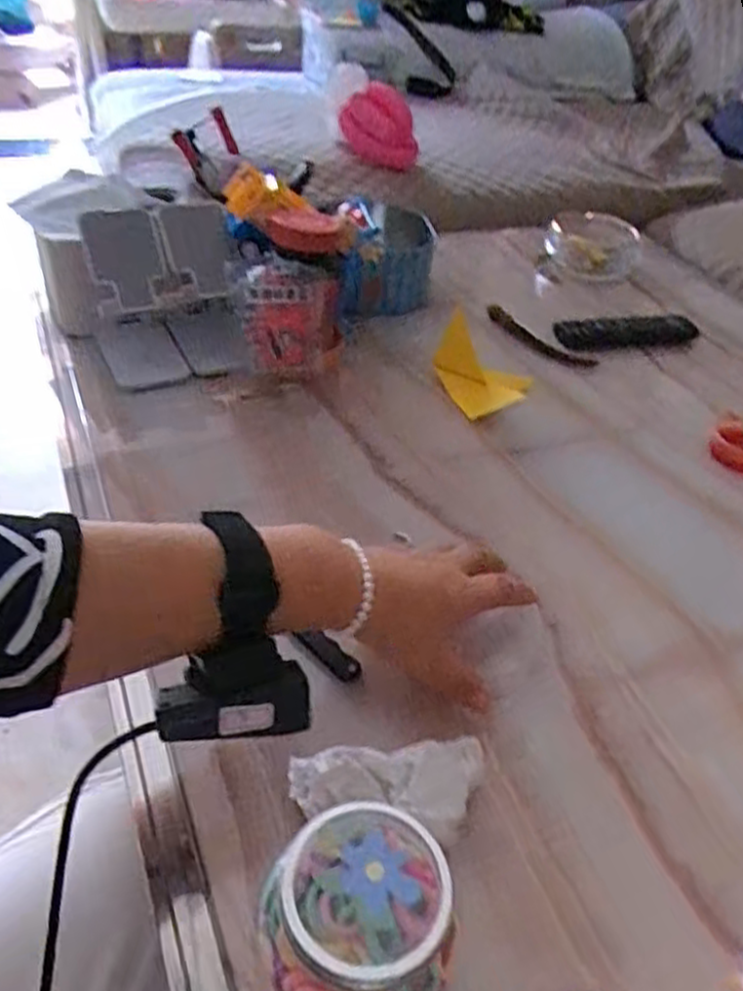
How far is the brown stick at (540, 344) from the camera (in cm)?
79.7
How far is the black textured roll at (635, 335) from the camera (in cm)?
83.2
